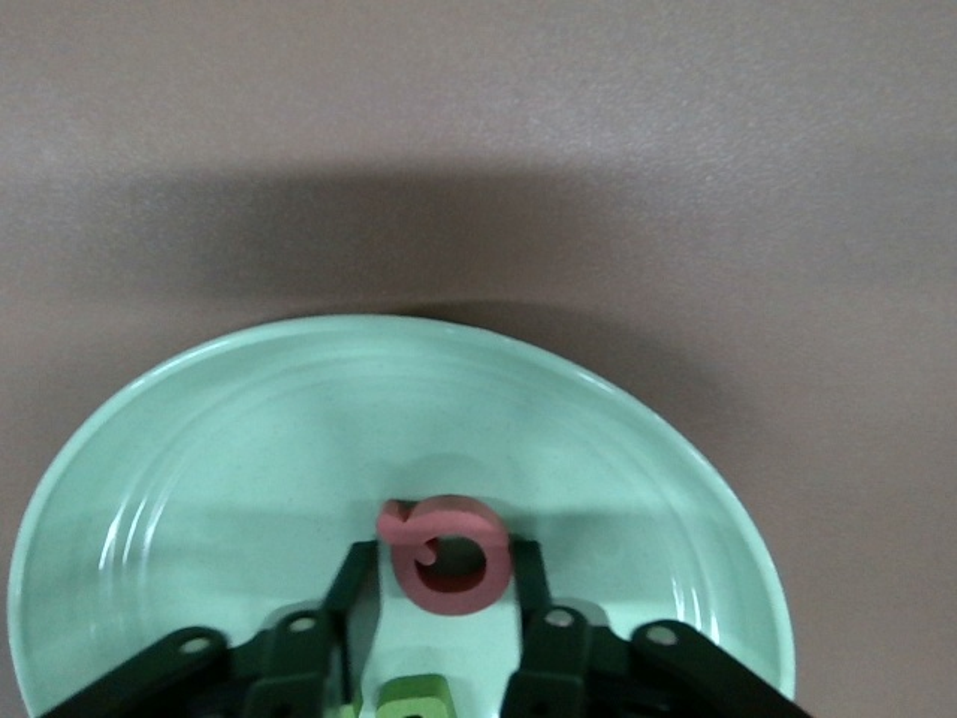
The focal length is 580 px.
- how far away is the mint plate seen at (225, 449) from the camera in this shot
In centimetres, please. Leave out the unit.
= 15.1
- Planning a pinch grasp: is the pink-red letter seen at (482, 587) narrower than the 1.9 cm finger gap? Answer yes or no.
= No
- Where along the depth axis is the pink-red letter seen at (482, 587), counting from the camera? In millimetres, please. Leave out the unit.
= 151
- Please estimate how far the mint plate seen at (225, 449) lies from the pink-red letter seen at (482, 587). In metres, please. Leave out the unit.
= 0.076
